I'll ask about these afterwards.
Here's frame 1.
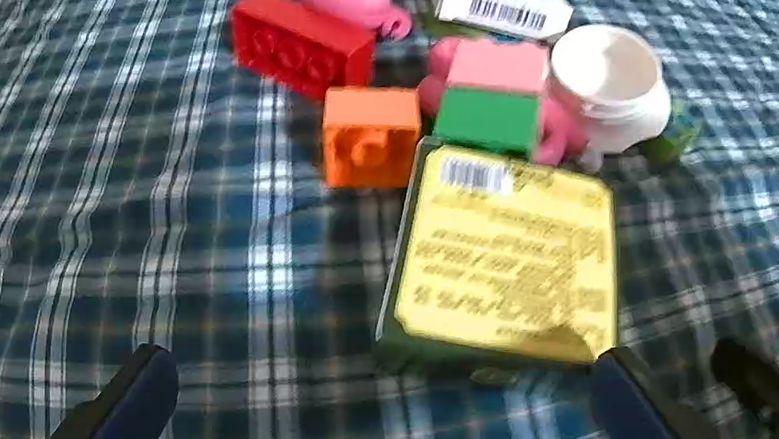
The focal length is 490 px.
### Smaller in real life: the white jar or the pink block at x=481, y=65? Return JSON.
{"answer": "pink block"}

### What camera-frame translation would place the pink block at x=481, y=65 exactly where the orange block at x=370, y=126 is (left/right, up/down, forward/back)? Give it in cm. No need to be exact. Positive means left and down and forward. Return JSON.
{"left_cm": 4, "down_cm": 2, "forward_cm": 0}

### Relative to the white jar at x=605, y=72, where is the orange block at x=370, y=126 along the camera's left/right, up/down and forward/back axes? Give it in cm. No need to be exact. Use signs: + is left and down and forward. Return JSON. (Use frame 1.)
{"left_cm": 10, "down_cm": 3, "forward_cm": -3}

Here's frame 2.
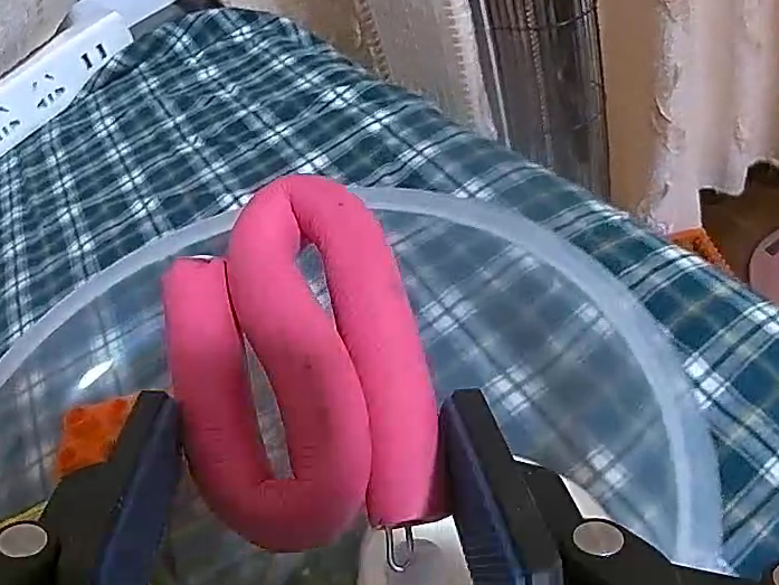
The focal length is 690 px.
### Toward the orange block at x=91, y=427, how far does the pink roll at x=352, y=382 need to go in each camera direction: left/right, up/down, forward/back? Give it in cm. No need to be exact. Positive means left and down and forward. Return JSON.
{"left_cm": 8, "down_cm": 4, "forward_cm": 9}

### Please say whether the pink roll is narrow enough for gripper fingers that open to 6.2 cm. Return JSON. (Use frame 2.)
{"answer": true}

